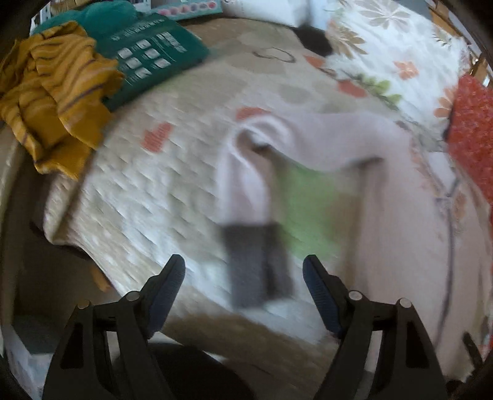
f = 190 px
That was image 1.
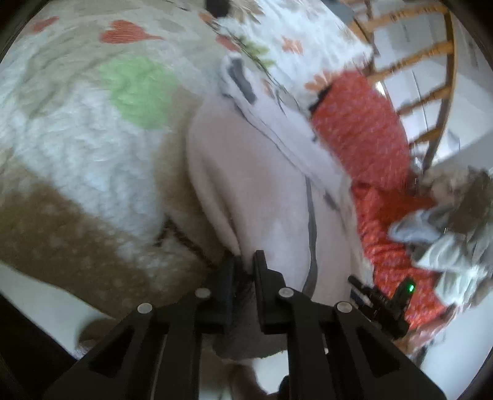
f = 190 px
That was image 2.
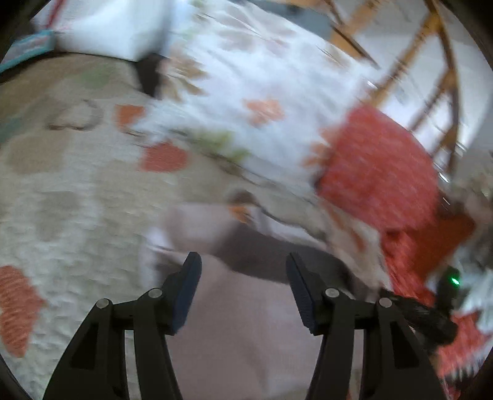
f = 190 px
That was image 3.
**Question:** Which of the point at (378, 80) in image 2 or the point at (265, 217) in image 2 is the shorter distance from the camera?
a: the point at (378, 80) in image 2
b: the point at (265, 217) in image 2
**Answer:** b

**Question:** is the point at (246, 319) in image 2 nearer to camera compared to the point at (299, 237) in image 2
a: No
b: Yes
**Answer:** b

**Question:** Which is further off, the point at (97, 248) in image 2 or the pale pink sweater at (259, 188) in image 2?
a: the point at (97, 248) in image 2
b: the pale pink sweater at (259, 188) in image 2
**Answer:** b

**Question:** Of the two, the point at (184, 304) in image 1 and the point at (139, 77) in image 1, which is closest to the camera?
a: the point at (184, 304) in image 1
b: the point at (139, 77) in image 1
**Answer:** a

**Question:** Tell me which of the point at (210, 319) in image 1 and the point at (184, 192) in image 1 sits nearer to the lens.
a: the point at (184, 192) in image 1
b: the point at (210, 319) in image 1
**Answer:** b

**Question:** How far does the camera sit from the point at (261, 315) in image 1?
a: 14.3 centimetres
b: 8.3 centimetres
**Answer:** a

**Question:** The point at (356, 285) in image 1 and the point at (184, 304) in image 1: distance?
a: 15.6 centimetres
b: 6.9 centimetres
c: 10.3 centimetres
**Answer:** a

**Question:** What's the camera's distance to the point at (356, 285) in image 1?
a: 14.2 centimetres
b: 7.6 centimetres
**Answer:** a

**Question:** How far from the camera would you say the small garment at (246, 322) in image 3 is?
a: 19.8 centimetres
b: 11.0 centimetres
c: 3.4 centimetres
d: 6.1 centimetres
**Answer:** a

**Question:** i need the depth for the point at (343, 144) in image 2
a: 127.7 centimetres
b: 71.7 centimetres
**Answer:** b

